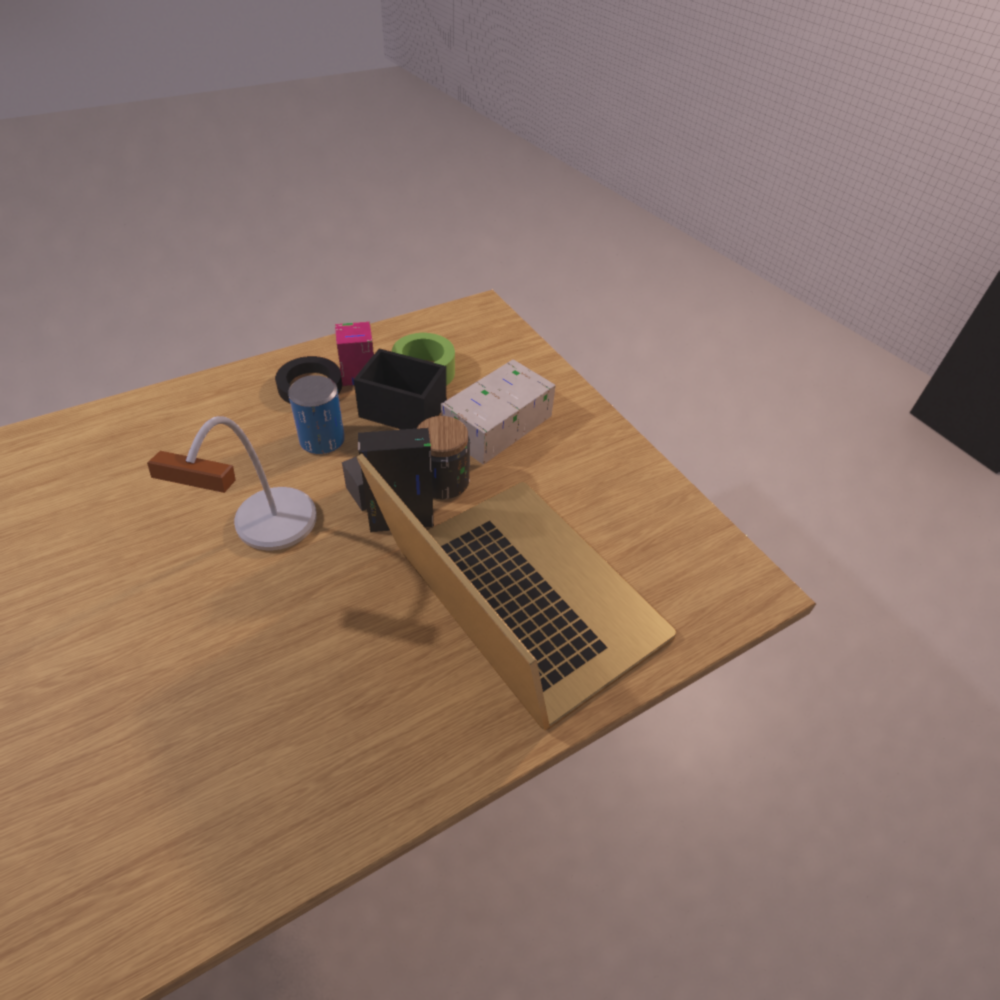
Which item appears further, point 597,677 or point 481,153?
point 481,153

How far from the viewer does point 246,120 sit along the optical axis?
4329mm

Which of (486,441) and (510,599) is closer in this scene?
(510,599)

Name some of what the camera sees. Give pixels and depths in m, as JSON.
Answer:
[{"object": "box", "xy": [501, 408], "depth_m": 1.136}]

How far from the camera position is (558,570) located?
997 millimetres

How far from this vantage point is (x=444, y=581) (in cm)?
82.6

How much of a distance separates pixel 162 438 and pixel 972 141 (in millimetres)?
2788

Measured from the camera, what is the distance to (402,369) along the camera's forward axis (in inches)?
47.83

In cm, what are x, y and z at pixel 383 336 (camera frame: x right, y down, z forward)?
(-22.7, -31.9, 137.0)

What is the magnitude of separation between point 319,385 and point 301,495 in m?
0.175

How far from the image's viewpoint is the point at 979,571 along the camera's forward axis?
221.7 centimetres

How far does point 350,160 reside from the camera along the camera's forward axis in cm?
401.6

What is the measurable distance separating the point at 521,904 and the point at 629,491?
999 millimetres

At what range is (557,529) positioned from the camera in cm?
104.7

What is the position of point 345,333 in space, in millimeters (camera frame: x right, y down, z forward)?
(-268, -289, 1216)

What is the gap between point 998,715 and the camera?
1888 millimetres

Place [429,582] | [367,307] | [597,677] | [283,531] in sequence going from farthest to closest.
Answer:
[367,307] → [283,531] → [429,582] → [597,677]

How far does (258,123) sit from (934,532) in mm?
4280
